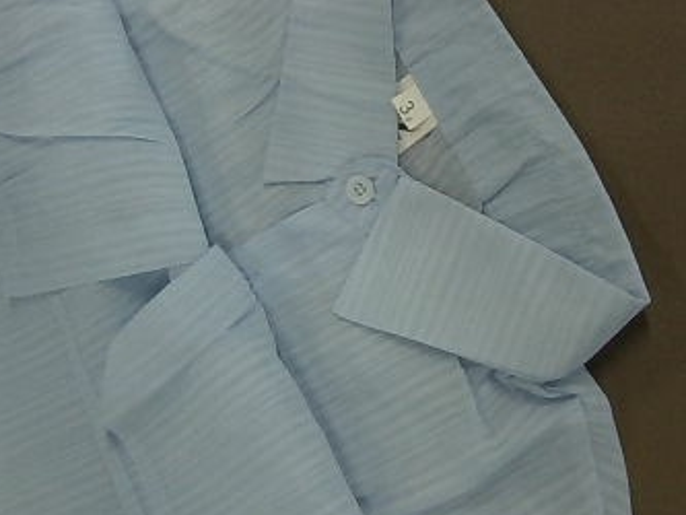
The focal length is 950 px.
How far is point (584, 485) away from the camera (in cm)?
35.3

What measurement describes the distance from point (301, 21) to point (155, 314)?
138 millimetres

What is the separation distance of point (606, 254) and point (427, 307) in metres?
0.07

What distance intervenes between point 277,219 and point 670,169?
0.16 meters

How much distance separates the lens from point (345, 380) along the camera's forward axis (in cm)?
38.9

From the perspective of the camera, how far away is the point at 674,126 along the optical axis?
0.34 meters

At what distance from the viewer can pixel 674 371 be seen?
342mm

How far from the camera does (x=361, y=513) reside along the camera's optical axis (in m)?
0.37

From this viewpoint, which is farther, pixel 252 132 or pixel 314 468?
pixel 252 132

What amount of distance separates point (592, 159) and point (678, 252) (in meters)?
0.04

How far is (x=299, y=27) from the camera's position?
1.300ft

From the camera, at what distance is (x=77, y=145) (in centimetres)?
43.0

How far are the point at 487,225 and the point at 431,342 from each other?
0.05m

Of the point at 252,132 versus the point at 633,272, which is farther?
the point at 252,132

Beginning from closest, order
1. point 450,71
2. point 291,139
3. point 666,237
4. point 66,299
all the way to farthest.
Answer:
point 666,237, point 450,71, point 291,139, point 66,299

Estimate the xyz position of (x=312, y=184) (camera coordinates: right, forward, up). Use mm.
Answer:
(-13, 396, 31)

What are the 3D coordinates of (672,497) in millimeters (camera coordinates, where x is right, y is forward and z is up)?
(114, 343, -83)

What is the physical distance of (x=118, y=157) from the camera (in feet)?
1.38

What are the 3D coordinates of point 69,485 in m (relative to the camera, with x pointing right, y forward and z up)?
(-0.127, 0.443, -0.105)

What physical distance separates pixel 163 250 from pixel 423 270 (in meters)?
0.12

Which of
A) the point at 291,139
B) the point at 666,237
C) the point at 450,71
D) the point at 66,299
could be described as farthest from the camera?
the point at 66,299

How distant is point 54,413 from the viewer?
17.62 inches
